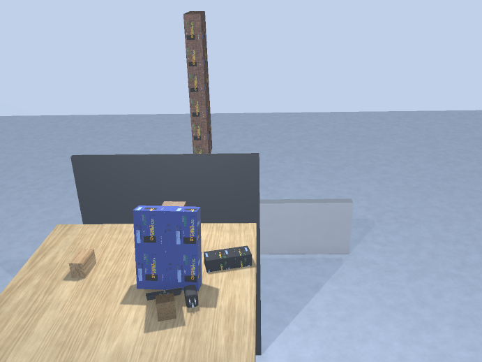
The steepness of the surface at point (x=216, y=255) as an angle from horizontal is 1°.
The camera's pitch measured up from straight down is 67°.
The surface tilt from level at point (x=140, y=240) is 78°.
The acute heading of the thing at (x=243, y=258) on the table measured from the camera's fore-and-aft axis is 78°.
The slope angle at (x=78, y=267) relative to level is 89°.
